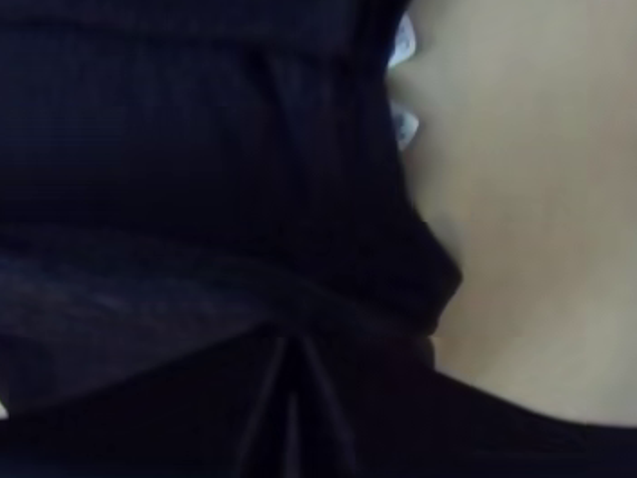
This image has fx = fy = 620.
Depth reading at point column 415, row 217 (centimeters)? 21.9
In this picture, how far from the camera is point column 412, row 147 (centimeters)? 21.8
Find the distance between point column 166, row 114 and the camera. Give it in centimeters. 23.3
